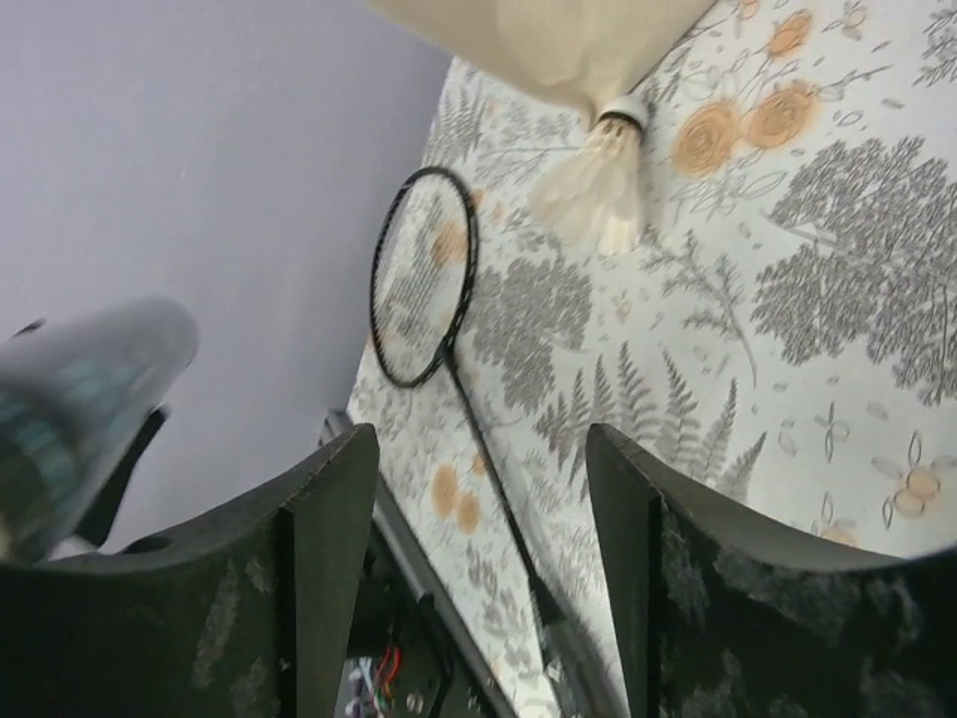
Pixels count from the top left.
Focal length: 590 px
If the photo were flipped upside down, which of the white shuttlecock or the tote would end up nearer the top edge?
the white shuttlecock

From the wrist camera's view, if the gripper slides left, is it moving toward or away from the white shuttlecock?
away from

